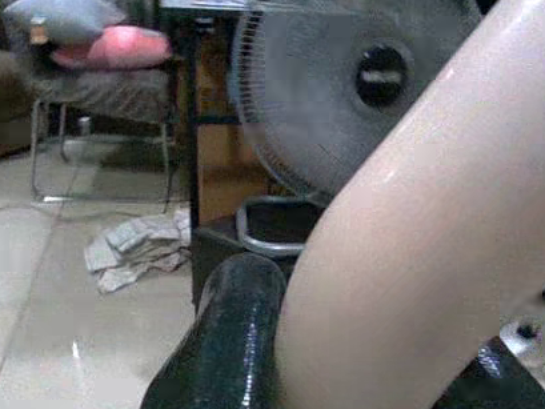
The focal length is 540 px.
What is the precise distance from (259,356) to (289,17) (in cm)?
80.1

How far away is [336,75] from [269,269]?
775mm

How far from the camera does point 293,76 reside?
827 mm

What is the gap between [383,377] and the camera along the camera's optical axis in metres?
0.057

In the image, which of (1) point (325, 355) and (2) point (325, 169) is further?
(2) point (325, 169)

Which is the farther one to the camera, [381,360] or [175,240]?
[175,240]

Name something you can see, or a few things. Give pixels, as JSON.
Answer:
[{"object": "dustpan handle", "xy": [488, 184]}]

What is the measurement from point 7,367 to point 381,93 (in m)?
0.870

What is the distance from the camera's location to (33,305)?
4.048ft

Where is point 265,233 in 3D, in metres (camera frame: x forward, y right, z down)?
(0.949, -0.010, 0.051)

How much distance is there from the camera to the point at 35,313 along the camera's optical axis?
121.0 centimetres

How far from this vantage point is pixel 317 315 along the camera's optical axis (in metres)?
0.058

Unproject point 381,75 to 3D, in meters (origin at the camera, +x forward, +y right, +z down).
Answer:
(0.837, 0.167, -0.196)

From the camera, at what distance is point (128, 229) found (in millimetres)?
1388

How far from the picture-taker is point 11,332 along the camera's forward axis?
45.19 inches

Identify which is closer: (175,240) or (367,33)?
(367,33)

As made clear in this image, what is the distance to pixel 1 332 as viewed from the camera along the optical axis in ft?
3.762

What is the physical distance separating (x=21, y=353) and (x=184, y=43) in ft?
2.275
